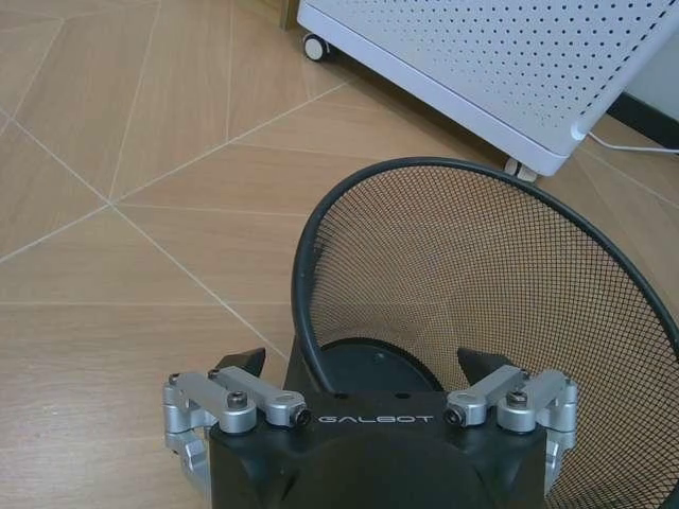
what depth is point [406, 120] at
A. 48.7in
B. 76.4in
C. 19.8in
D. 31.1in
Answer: D
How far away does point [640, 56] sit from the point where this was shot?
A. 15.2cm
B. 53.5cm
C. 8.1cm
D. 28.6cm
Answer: B
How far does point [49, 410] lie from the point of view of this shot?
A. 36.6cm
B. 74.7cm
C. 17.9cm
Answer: A
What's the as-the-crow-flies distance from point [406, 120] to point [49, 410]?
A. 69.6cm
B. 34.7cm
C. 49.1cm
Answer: A
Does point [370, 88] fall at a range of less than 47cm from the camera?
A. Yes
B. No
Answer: B
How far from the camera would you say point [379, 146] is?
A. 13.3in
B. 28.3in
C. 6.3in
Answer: B
